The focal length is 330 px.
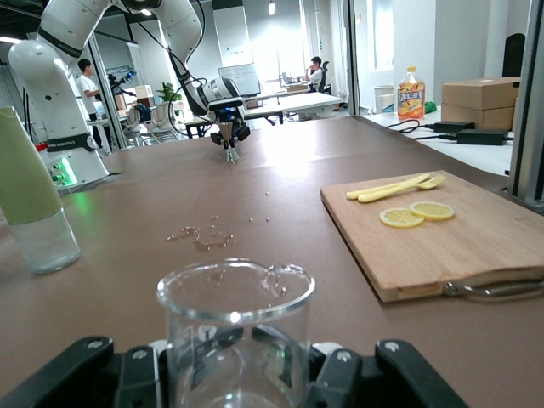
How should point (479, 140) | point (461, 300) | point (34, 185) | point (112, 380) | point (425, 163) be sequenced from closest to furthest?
point (112, 380) < point (461, 300) < point (34, 185) < point (425, 163) < point (479, 140)

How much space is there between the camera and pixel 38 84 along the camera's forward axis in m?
0.844

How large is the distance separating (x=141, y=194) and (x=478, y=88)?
0.969 metres

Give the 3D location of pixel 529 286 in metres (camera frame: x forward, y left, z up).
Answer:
(0.310, -0.243, -0.077)

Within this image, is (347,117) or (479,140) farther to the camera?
(347,117)

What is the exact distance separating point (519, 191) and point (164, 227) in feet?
1.878

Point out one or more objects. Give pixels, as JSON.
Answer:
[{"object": "clear glass beaker", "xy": [235, 327]}]

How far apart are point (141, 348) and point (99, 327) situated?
0.941 feet

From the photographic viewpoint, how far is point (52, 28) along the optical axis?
2.792 feet

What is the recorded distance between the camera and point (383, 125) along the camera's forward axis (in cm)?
126.4

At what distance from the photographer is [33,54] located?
81.3 centimetres

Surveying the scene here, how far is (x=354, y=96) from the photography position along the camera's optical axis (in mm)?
1539

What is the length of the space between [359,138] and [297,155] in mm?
245

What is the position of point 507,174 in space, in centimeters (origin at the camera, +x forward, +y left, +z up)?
(60.0, -42.9, 5.7)

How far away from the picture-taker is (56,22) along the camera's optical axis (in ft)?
2.778

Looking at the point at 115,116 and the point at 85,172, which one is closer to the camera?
the point at 85,172

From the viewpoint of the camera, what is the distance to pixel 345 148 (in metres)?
0.977

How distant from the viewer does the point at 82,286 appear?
438 millimetres
